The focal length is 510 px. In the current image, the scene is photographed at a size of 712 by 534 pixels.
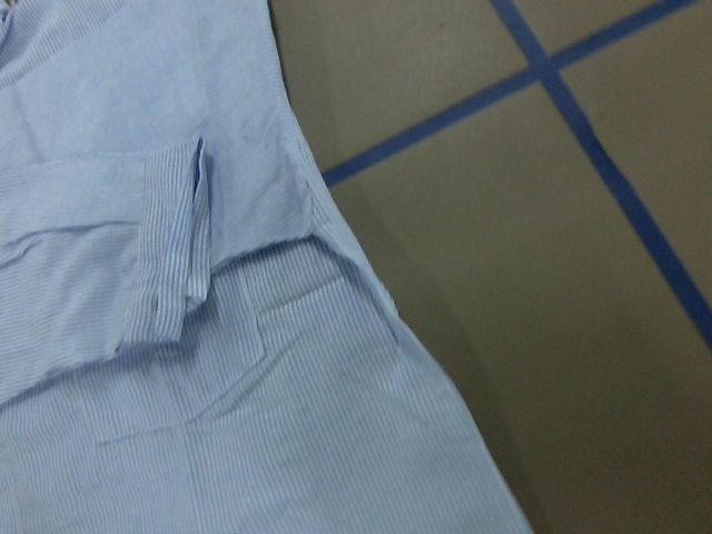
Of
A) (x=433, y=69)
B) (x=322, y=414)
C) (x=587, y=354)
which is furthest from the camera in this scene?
(x=433, y=69)

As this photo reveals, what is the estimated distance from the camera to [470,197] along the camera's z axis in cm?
25.9

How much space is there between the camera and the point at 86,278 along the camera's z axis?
0.293 metres

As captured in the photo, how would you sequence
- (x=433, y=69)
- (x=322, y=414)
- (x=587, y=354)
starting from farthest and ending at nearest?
(x=433, y=69) > (x=322, y=414) > (x=587, y=354)

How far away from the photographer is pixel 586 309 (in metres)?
0.235

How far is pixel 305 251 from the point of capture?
27.2 centimetres

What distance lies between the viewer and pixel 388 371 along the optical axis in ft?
0.818

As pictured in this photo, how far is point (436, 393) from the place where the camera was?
0.241 metres

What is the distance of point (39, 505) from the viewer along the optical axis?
27.9 cm

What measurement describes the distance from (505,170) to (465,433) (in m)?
0.128

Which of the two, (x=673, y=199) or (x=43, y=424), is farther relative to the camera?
(x=43, y=424)

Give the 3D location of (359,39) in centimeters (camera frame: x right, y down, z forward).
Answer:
(0.1, -12.8, 29.2)

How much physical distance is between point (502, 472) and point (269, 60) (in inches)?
9.52

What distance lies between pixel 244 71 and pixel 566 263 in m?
0.201

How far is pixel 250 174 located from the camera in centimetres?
27.9

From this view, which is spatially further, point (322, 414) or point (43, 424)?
point (43, 424)

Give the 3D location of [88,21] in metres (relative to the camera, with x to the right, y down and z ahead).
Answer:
(-0.178, -0.162, 0.340)

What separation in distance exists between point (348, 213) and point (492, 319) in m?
0.091

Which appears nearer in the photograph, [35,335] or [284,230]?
[284,230]

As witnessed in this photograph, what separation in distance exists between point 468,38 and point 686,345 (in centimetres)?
18.5

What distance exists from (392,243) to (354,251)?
0.021 meters

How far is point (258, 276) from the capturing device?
277mm

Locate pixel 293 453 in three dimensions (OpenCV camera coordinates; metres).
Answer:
(-0.032, 0.092, 0.252)
